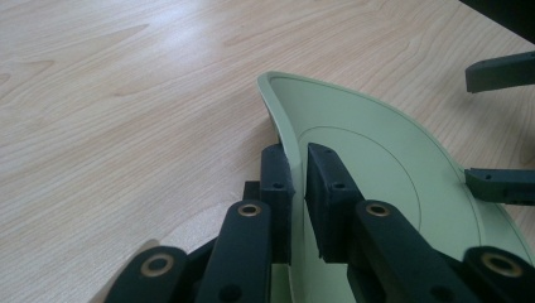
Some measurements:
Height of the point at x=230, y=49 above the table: 0.0 cm.
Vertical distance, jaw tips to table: 5.1 cm.
